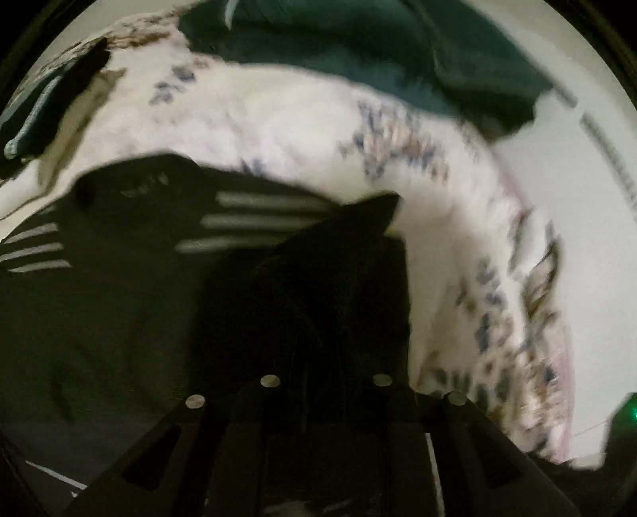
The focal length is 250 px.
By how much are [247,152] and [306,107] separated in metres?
0.14

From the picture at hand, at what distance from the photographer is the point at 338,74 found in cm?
32.9

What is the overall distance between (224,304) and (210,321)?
18mm

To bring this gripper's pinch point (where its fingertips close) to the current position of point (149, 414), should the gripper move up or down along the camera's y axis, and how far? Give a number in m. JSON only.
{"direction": "down", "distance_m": 0.084}

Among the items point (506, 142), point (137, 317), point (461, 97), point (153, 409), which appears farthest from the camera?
point (506, 142)

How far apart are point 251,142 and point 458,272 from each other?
0.30m

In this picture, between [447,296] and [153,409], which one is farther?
[447,296]

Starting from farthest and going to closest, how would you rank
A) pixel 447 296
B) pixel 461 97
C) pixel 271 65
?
pixel 461 97 → pixel 271 65 → pixel 447 296

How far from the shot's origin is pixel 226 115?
279 millimetres

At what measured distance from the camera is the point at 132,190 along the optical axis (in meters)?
0.19

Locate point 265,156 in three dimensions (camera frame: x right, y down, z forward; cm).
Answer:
(-6.5, -13.8, 26.9)

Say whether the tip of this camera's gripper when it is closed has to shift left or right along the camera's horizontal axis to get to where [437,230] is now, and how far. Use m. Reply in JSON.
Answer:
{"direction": "right", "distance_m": 0.152}

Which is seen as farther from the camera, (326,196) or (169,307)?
(326,196)

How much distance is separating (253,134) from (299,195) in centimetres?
12.9

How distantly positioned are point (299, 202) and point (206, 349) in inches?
6.44

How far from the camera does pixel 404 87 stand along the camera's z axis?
14.16 inches

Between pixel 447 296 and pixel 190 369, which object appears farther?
pixel 447 296

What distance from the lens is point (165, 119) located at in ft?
0.82

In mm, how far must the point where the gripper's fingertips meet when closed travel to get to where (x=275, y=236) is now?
118

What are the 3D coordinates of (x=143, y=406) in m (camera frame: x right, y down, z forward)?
(-0.146, 0.114, 0.139)

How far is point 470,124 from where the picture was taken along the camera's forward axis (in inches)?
17.42

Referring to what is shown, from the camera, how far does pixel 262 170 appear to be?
10.30 inches

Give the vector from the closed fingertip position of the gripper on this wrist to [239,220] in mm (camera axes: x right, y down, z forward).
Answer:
(-76, -81, 90)

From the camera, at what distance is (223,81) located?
29.9 centimetres

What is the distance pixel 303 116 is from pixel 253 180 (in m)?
0.16

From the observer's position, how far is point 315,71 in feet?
1.04

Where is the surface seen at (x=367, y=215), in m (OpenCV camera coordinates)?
(0.038, -0.042, 0.184)
